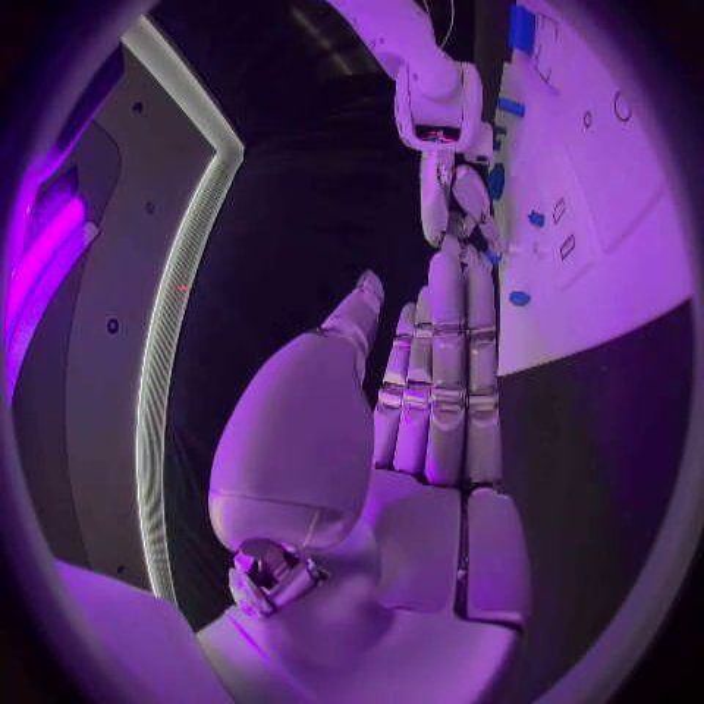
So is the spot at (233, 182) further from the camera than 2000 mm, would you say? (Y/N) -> N
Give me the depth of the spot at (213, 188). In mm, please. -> Approximately 1133 mm.
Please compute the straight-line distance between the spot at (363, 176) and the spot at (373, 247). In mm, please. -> My estimate is 359 mm.
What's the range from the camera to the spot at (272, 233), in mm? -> Estimated at 902 mm.
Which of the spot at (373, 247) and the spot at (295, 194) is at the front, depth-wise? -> The spot at (373, 247), by the look of it.
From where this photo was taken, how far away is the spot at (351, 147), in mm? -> The camera is 879 mm from the spot at (351, 147).
